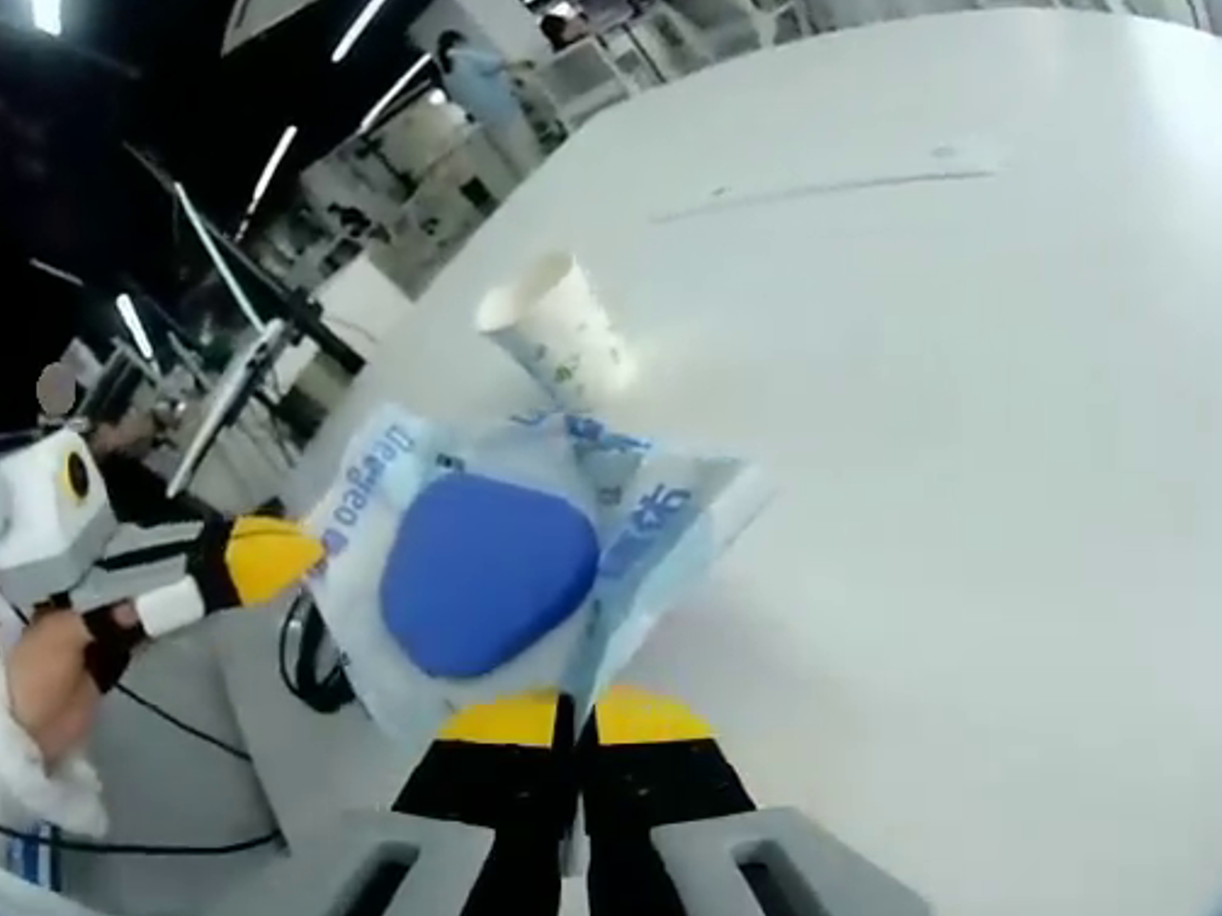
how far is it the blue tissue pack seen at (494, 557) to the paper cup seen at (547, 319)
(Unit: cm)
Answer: 14.3 cm or so.
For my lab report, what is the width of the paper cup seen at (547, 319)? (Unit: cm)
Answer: About 5.7 cm across.
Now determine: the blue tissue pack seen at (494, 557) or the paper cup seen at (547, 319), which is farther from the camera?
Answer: The paper cup is the farther one.
